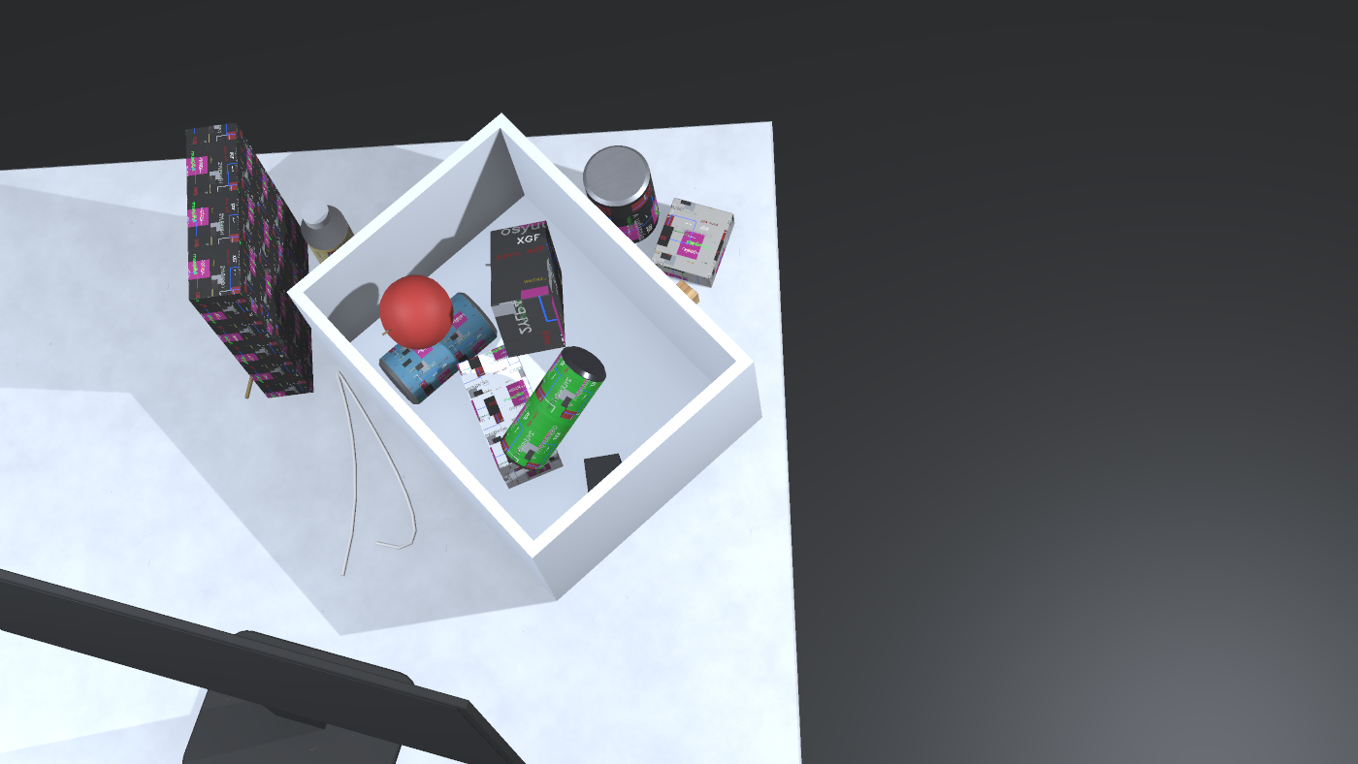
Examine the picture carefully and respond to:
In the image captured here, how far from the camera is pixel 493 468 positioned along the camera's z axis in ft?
7.351

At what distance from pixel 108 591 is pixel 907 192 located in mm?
1342

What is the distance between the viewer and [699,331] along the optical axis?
211.9cm

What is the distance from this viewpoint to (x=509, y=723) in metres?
2.143

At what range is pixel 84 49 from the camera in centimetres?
323.3

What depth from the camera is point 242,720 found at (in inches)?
84.99

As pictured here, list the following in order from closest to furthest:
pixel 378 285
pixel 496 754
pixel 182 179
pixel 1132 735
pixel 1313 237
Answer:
pixel 496 754
pixel 378 285
pixel 182 179
pixel 1132 735
pixel 1313 237

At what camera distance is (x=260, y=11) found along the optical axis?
10.596 feet

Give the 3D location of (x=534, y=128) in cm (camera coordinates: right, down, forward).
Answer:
(-21.9, -38.6, 311.3)

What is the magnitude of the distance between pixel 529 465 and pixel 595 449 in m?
0.131

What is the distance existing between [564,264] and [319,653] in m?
0.513

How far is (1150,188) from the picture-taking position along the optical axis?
9.804 feet

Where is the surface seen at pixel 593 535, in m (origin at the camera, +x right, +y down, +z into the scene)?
(-0.089, 0.159, 2.112)

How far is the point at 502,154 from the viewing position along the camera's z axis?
2.247 metres

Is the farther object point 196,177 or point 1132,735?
point 1132,735

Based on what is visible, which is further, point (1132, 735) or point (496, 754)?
point (1132, 735)

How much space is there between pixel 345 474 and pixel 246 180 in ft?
1.152
